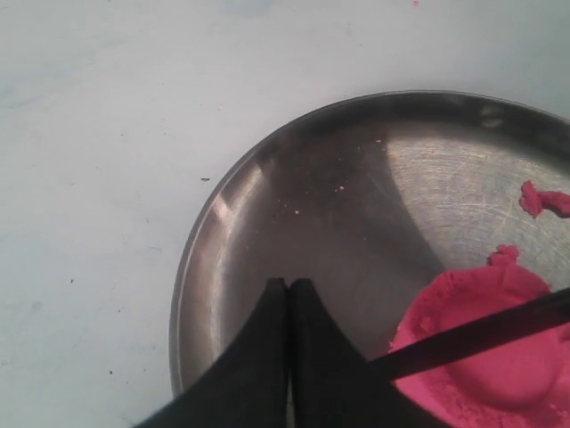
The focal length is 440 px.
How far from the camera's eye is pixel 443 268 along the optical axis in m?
0.20

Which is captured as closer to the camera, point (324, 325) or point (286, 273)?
point (324, 325)

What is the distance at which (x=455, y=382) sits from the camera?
147mm

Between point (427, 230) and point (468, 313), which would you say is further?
point (427, 230)

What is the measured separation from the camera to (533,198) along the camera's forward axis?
231mm

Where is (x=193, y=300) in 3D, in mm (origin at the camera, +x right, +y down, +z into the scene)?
(-38, 45, 185)

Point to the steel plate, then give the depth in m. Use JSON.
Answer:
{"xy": [223, 215], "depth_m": 0.212}

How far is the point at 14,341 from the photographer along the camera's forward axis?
0.18 metres

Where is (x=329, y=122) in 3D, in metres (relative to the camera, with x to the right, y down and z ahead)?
(0.026, -0.040, 0.248)

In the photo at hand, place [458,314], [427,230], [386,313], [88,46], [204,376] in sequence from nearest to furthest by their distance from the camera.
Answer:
[204,376] → [458,314] → [386,313] → [427,230] → [88,46]

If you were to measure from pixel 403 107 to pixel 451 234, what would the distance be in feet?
0.27

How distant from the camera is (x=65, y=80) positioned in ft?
0.94

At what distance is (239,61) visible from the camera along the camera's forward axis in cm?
30.4

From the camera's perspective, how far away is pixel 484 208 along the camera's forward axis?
0.23 meters

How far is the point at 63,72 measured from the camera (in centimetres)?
29.3

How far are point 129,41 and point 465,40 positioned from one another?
9.62 inches

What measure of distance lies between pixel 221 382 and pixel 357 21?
1.055ft

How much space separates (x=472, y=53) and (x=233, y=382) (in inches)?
12.27
